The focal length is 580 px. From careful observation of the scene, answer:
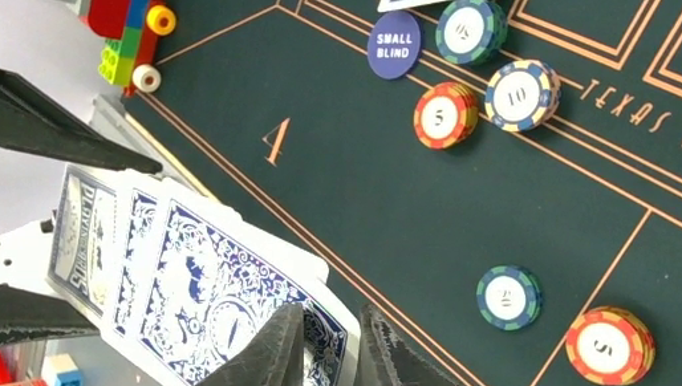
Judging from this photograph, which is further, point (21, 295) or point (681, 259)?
point (681, 259)

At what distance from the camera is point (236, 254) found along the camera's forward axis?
0.528 ft

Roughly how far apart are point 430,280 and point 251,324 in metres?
0.260

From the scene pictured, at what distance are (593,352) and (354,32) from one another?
28.3 cm

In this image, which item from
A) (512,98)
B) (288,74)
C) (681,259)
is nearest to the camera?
(681,259)

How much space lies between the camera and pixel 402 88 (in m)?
0.419

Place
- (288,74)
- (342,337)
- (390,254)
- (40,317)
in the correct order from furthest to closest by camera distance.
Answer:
(288,74), (390,254), (40,317), (342,337)

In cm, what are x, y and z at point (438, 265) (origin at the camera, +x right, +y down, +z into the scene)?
(6.7, 5.1, 39.6)

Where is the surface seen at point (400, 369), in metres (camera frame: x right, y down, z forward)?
(0.010, 0.030, 0.096)

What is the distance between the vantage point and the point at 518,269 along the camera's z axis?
349 mm

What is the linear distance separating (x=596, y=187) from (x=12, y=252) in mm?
419

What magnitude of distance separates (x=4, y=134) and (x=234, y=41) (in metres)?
0.374

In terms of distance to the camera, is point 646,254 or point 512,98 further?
point 512,98

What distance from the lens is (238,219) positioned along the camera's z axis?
0.530 ft

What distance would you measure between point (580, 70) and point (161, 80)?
0.457 meters

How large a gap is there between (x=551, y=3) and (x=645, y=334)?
19.4 centimetres

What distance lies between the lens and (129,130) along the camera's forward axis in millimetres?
690

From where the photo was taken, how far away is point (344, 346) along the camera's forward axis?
137 millimetres

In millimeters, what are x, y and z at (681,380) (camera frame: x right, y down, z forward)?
(178, 98, 292)

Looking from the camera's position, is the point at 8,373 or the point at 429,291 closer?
the point at 429,291

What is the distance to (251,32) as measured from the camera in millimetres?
535

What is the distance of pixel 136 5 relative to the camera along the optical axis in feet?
1.960

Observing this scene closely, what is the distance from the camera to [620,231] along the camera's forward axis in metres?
0.316
